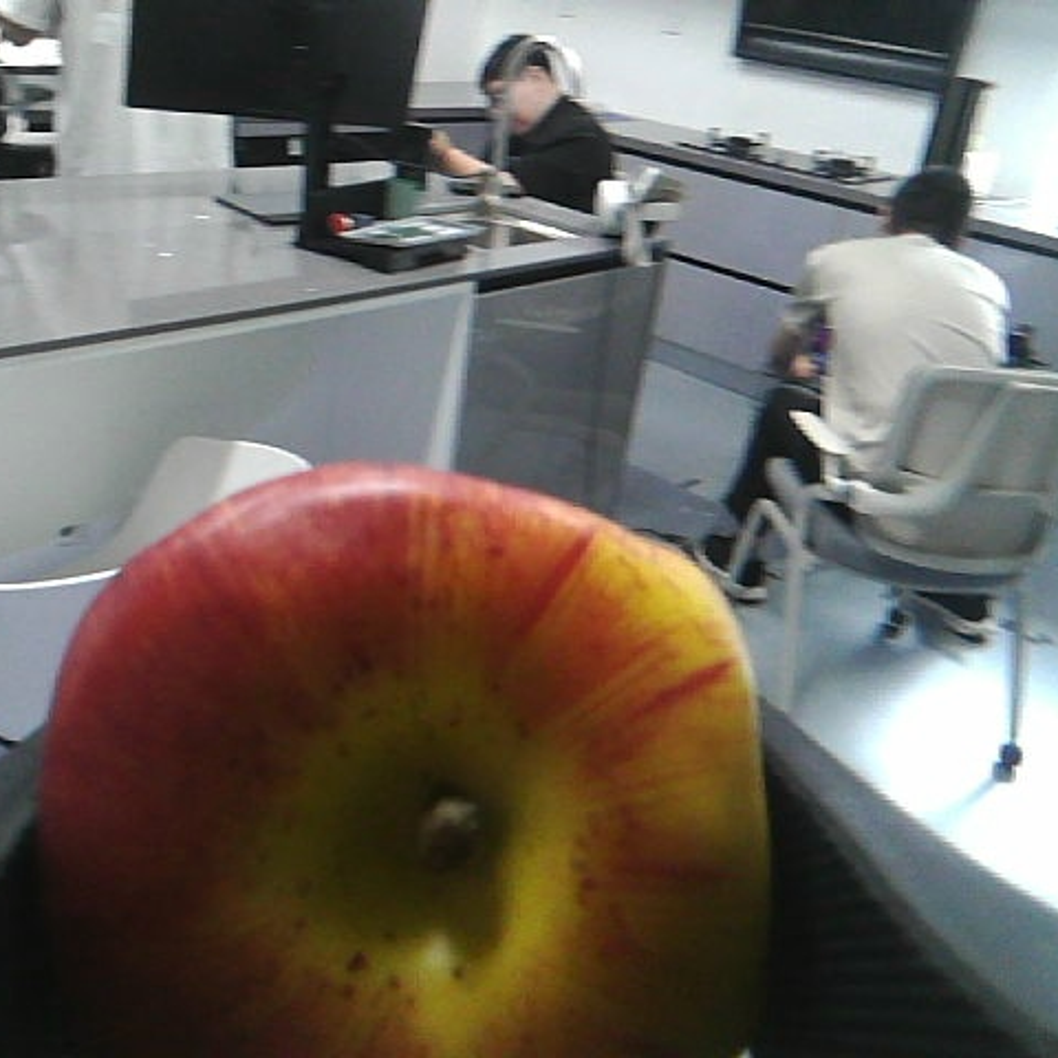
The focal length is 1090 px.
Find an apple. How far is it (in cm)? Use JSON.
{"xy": [400, 774], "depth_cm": 9.3}
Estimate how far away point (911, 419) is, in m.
1.995
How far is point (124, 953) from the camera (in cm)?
8.9
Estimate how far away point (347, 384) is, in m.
1.830
